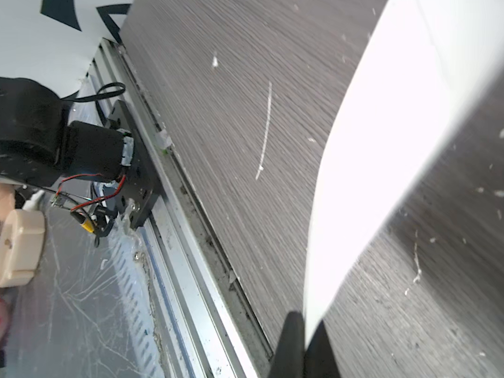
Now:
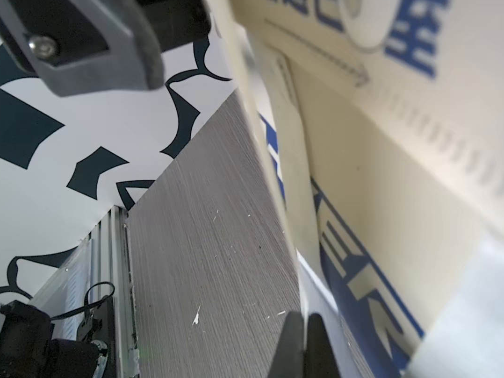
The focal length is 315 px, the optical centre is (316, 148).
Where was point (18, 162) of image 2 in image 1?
out of view
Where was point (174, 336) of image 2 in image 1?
[195, 89]
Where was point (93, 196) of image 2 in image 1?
[75, 25]
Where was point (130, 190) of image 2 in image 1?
[113, 17]
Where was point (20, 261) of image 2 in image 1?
hidden
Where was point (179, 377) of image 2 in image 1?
[210, 115]
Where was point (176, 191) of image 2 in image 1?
out of view
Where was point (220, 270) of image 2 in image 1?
[230, 7]
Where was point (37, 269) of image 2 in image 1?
hidden
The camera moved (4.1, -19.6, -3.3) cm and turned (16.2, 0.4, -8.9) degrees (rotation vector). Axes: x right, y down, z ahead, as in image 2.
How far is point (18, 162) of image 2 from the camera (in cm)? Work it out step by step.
Match in image 1: out of view, so can't triangulate
Estimated depth ≈ 54.8 cm
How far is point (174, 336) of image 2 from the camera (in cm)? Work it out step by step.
Match in image 1: (195, 89)
Lens distortion: small, but non-square pixels can throw off triangulation
Estimated depth ≈ 38.5 cm
